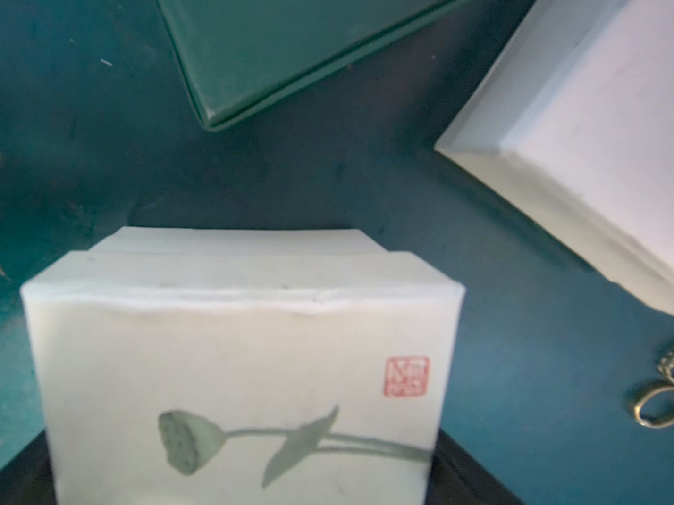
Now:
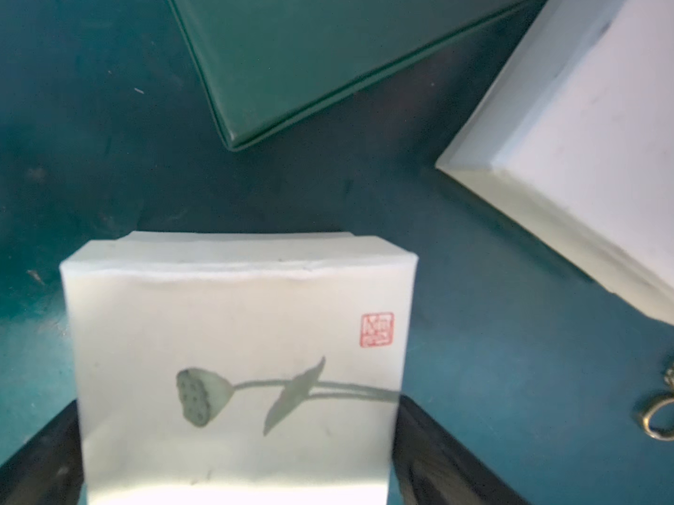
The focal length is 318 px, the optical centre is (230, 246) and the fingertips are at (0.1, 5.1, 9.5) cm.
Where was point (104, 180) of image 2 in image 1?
[70, 165]
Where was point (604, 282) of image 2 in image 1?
[606, 271]
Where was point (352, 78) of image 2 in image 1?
[345, 46]
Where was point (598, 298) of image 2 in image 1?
[598, 287]
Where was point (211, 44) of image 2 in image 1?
[178, 2]
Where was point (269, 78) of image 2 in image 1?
[248, 44]
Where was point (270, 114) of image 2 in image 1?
[252, 88]
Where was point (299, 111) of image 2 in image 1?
[285, 85]
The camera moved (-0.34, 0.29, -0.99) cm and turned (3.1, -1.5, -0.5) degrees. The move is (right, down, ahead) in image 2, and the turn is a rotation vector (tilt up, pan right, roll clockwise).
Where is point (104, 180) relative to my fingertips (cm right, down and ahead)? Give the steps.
Match in image 1: (70, 165)
Lens distortion: small
With the camera's turn undone = (70, 165) rotated by (-3.1, 1.5, 0.5) degrees = (83, 183)
Parallax in x = 83 - 104 = -21 px
Pixels from centre = 83 - 230 = -147 px
Depth = (focal length * move right - pixels from centre * move ahead) / parallax = (318 * (-0.34) - (-147) * (-0.99)) / (-21) = (-108.12 - 145.53) / (-21) = -253.65 / (-21) = 12.1 cm
Right of the camera: about -4.8 cm
Down from the camera: about -2.3 cm
Offset = (right, down, depth) - fingertips = (-4.8, -2.3, 12.1) - (0.1, 5.1, 9.5) = (-4.9, -7.4, 2.6) cm
Is that point where the fingertips would close? no
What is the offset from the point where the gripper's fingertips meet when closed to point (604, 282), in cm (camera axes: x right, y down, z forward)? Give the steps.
Match in image 1: (606, 271)
Lens distortion: small
With the camera's turn undone = (606, 271) rotated by (-3.1, 1.5, 0.5) degrees = (629, 293)
Parallax in x = 629 - 604 = 25 px
Pixels from centre = 629 - 230 = 399 px
Depth = (focal length * move right - pixels from centre * move ahead) / parallax = (318 * (-0.34) - 399 * (-0.99)) / 25 = (-108.12 - (-395.01)) / 25 = 286.89 / 25 = 11.5 cm
Right of the camera = (x - centre x) * depth / focal length = (604 - 230) * 11.5 / 318 = 13.5 cm
Down from the camera = (y - centre y) * depth / focal length = (282 - 246) * 11.5 / 318 = 1.3 cm
Offset = (right, down, depth) - fingertips = (13.5, 1.3, 11.5) - (0.1, 5.1, 9.5) = (13.4, -3.8, 2.0) cm
Is that point where the fingertips would close? no
